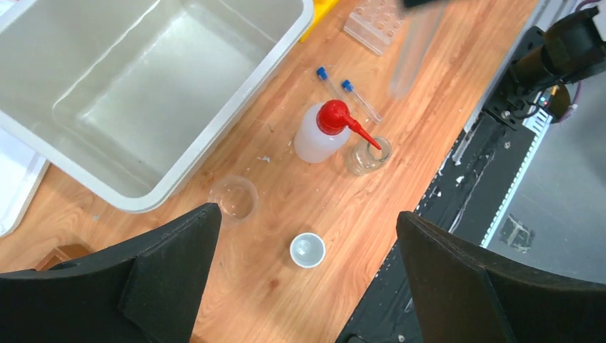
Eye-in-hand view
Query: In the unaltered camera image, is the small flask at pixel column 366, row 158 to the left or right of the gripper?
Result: Right
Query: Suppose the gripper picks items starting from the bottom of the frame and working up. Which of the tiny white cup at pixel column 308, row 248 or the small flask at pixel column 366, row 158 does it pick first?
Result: The tiny white cup
